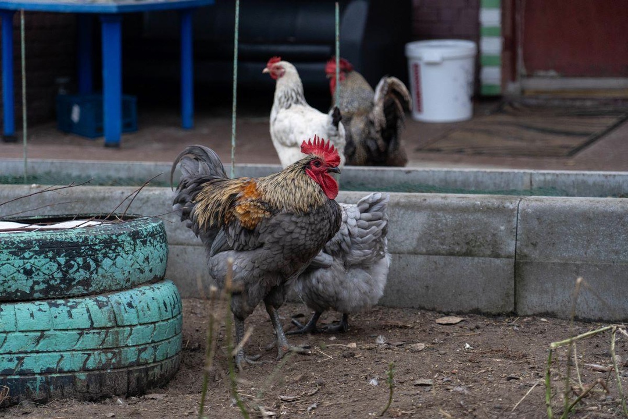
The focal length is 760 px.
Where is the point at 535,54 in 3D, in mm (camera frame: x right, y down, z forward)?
(3421, -2381, 11648)

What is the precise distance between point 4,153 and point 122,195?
4246mm

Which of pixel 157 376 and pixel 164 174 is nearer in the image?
pixel 157 376

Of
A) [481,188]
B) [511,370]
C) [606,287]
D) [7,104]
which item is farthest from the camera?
[7,104]

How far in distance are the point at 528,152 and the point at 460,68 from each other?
2266 millimetres

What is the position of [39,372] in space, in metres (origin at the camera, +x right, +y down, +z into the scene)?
(-1.30, 0.77, 3.57)

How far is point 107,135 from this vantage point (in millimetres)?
9133

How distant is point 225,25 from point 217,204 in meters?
7.10

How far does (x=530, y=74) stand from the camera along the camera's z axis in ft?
38.5

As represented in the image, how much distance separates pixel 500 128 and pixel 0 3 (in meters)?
6.33

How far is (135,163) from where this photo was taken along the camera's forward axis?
6.27 m

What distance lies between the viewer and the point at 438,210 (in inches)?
191

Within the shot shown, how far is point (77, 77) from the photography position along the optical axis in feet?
38.0

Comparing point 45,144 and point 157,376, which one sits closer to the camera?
point 157,376

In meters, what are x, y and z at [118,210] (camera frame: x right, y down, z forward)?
(-1.33, 0.01, 5.16)

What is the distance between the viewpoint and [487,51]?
11.5 meters

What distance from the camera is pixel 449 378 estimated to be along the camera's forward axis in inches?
150

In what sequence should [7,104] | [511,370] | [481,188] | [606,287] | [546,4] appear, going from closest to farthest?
[511,370] → [606,287] → [481,188] → [7,104] → [546,4]

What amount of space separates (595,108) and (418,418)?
29.1 feet

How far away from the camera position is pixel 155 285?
3.97m

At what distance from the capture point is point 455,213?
4820mm

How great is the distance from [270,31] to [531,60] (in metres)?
4.12

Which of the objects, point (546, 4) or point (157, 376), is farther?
point (546, 4)
